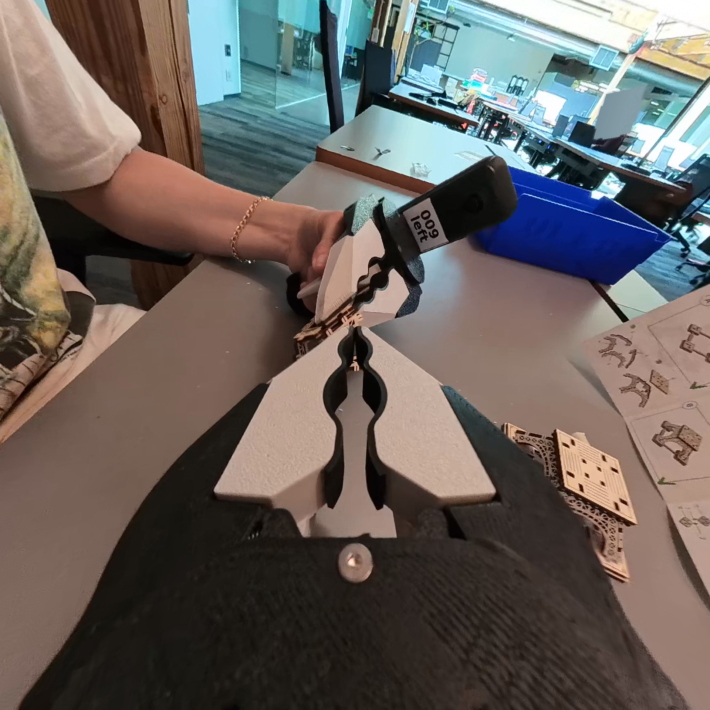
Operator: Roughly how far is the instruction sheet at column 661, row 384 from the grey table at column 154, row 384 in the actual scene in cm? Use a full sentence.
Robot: The distance separating the instruction sheet at column 661, row 384 and the grey table at column 154, row 384 is roughly 44 centimeters.
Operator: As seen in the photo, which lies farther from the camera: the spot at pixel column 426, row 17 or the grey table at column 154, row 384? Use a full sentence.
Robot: Comparing the grey table at column 154, row 384 and the spot at pixel column 426, row 17, the more distant object is the spot at pixel column 426, row 17.
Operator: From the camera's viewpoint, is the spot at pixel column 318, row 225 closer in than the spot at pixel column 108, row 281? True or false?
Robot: True.
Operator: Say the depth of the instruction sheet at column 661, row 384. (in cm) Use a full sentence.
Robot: Seen from the camera, the instruction sheet at column 661, row 384 lies at a depth of 28 centimeters.
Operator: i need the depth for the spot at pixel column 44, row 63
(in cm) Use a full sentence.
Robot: Measured from the camera, the spot at pixel column 44, row 63 is 23 centimeters away.
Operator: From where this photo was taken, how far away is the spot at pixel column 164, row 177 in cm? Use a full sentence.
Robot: The distance between the lens and the spot at pixel column 164, row 177 is 30 centimeters.
